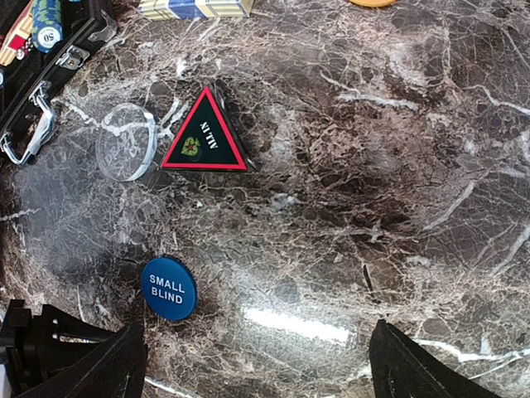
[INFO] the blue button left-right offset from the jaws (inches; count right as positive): -2.5
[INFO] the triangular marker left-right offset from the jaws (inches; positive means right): -1.2
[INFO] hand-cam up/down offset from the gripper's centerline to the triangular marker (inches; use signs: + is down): -1.7
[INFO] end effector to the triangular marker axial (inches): 4.1
